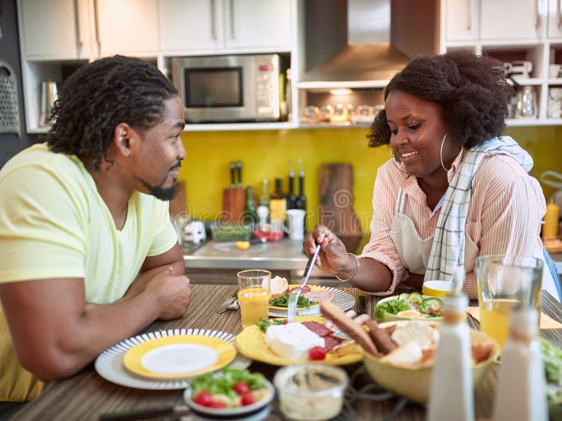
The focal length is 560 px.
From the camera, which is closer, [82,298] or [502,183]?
[82,298]

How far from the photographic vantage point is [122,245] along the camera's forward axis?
1.43 meters

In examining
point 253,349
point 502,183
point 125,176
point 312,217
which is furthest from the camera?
point 312,217

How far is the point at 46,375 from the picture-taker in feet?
3.64

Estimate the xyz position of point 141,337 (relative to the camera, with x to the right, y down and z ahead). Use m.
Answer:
(-0.32, 0.29, 1.27)

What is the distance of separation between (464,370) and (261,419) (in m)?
0.33

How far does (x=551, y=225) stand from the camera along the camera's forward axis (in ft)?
9.83

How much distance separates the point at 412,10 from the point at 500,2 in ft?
1.90

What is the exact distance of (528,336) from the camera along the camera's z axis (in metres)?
0.71

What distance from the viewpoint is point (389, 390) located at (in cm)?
95

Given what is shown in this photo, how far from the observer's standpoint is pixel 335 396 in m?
0.87

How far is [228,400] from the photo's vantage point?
89 cm

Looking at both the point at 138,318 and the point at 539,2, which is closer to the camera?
the point at 138,318

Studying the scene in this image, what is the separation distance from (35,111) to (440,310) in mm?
2894

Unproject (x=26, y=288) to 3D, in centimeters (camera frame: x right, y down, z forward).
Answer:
(-49, 15, 109)

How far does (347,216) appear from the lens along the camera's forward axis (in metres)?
3.49

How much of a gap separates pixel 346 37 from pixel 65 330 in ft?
8.78

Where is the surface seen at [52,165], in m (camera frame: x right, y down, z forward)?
(-0.51, -0.10, 1.25)

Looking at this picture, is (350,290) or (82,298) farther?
(350,290)

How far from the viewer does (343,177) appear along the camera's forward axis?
3.49m

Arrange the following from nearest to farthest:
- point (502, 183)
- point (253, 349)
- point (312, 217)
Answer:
point (253, 349), point (502, 183), point (312, 217)

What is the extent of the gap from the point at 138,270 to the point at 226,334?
461 mm

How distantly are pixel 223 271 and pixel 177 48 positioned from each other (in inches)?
49.9
